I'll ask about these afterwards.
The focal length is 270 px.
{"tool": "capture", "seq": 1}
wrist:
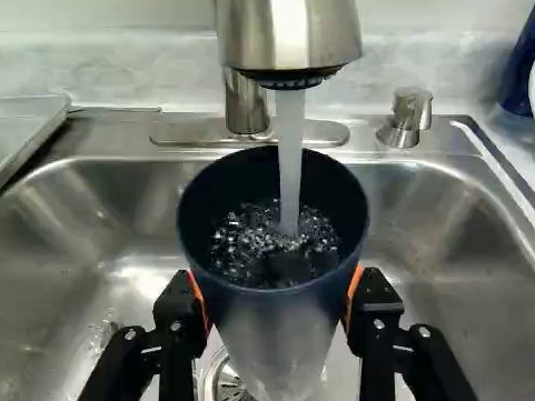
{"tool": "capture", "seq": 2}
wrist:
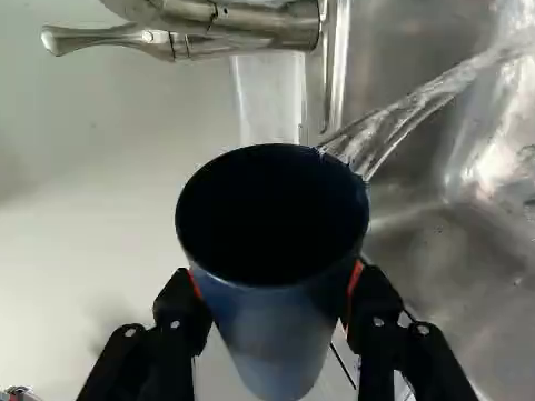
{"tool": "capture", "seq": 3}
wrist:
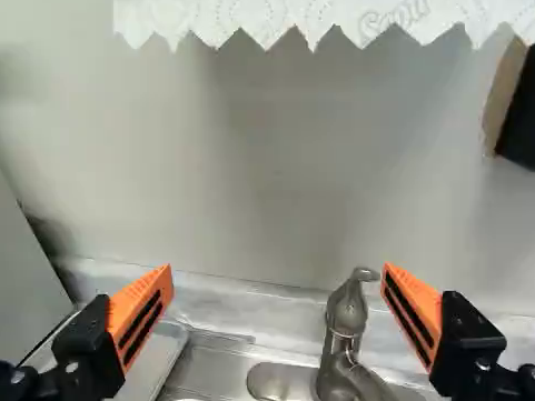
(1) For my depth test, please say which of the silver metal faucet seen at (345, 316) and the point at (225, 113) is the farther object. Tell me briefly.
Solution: The point at (225, 113) is the farther one.
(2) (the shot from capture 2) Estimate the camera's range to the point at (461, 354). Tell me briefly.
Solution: About 21.9 cm from the camera.
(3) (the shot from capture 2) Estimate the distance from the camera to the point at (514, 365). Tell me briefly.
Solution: 20.6 cm.
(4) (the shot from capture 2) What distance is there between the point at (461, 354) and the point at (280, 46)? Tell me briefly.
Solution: I'd say 35.2 cm.
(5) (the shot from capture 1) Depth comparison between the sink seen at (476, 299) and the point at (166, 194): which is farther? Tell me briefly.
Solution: The point at (166, 194) lies farther out.
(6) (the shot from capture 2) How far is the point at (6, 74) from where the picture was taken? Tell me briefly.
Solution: Roughly 32.5 cm from the viewpoint.
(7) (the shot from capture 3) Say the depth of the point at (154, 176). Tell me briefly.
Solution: It's about 40.5 cm away.
